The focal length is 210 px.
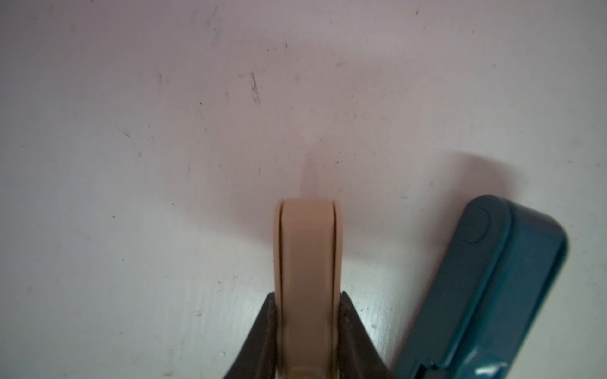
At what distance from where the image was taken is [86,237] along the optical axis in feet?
0.462

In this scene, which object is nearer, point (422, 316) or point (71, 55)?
point (422, 316)

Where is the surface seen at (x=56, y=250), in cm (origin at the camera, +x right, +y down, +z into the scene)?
(-16.8, 4.1, 14.4)

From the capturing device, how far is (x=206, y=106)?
0.413 feet

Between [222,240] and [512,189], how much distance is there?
0.533ft

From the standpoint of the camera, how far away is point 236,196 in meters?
0.127

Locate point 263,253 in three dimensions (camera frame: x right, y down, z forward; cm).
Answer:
(-2.4, 3.8, 12.8)

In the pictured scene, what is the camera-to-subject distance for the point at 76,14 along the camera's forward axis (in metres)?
0.131

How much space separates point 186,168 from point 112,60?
78 mm

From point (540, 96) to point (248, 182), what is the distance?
0.519 ft

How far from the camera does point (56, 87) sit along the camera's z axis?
0.136 m

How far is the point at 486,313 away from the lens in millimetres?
88

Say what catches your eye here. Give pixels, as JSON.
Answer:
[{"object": "beige bar", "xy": [307, 250]}]

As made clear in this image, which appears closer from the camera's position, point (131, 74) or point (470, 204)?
point (470, 204)

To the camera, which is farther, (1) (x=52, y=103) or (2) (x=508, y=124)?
(1) (x=52, y=103)

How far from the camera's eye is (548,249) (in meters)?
0.085

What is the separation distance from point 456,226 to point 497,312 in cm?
3.9

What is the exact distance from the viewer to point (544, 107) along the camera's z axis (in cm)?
10.6
